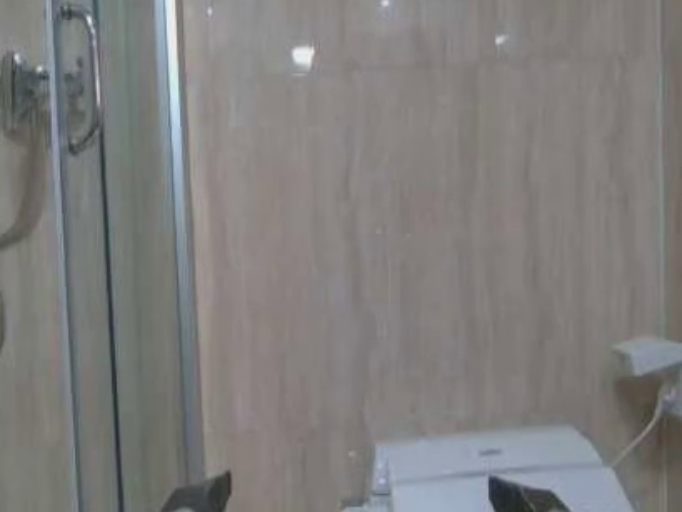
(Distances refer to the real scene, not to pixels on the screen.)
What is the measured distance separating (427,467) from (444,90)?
0.656 m

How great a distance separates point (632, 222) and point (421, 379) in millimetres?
543

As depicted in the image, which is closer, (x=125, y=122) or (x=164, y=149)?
(x=125, y=122)

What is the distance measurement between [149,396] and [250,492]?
27.7 cm

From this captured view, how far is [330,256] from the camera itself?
4.012 ft

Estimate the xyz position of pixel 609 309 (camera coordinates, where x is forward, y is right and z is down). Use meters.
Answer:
(1.198, 0.599, 0.090)

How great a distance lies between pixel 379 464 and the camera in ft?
3.308

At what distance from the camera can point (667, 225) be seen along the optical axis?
4.056ft

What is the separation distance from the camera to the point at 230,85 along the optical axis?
1261 mm

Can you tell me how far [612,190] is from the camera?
122.0 centimetres

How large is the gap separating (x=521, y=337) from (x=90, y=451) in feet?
2.903

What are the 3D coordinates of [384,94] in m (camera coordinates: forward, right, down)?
(1.253, 0.097, -0.273)

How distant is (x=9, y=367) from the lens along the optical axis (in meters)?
1.188

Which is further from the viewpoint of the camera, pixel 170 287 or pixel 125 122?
pixel 170 287

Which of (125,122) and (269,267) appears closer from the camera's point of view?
(125,122)

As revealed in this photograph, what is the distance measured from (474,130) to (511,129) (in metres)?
0.083

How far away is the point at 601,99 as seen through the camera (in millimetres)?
1242

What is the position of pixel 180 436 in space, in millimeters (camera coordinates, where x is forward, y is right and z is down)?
(1162, -353, 297)

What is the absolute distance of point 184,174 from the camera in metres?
1.215

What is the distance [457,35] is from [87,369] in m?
0.940

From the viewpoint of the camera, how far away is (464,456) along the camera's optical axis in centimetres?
92.4
